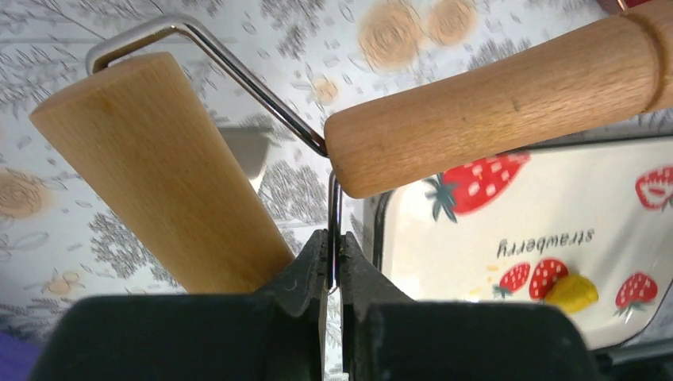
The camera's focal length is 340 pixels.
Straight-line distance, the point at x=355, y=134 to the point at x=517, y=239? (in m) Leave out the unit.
0.266
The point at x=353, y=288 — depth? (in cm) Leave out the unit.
8.3
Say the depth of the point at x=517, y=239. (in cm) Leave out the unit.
30.4
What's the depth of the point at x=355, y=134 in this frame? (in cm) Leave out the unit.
9.6
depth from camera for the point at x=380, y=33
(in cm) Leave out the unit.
20.5
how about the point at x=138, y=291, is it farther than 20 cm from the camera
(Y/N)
Y
